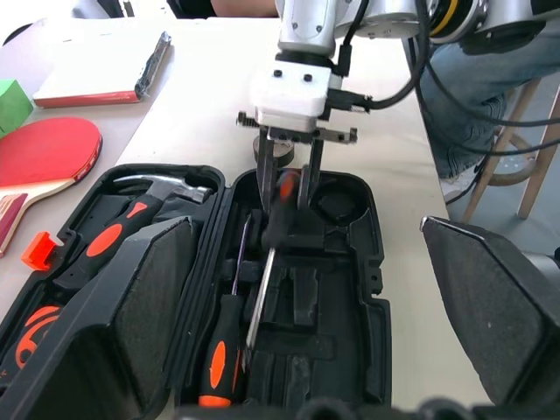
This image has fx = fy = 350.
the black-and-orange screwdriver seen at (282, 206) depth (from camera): 11.9 in.
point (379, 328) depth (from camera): 9.7 in.
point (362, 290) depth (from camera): 10.5 in.
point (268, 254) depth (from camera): 11.6 in.
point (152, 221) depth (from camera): 12.7 in.
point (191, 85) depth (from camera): 21.7 in.
